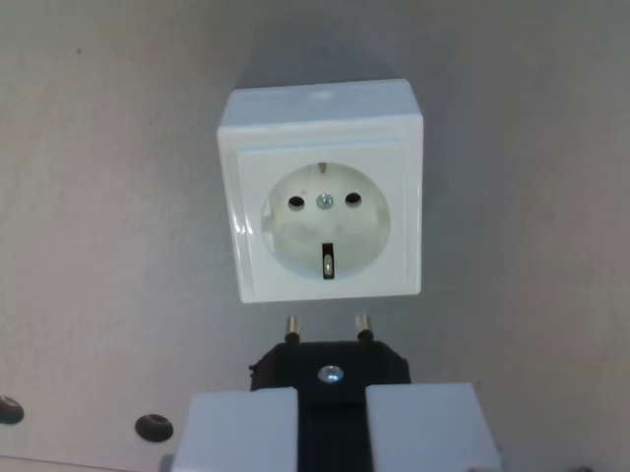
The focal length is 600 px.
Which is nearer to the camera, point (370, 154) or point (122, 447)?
point (370, 154)

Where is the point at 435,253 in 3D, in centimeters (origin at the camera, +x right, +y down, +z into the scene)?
(4.9, 0.2, 24.8)

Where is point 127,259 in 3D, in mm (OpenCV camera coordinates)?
(-78, 4, 249)

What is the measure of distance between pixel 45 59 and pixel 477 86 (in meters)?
0.15

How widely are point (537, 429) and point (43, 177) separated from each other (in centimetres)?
24.9

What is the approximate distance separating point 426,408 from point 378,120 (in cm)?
9.7

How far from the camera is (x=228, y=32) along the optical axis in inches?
8.24

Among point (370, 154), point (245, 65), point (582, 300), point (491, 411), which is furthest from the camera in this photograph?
point (491, 411)

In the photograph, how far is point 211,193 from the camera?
0.774 ft

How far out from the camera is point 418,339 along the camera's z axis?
267 millimetres

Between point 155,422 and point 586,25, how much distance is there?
247 mm

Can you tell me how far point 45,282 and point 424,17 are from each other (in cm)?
18.4

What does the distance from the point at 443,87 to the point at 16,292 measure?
0.19 meters

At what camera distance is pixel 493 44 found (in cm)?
21.1

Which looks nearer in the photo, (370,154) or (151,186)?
(370,154)

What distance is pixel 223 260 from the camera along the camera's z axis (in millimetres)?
249

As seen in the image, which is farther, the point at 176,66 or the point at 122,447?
the point at 122,447

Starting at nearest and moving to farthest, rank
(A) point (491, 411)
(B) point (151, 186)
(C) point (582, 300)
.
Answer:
(B) point (151, 186) → (C) point (582, 300) → (A) point (491, 411)

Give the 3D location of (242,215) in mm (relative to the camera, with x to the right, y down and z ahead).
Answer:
(-23, -10, 184)

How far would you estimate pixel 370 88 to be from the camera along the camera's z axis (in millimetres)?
205

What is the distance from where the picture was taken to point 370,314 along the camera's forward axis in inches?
10.29

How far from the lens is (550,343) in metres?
0.27

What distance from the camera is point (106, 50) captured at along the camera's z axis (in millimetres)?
212
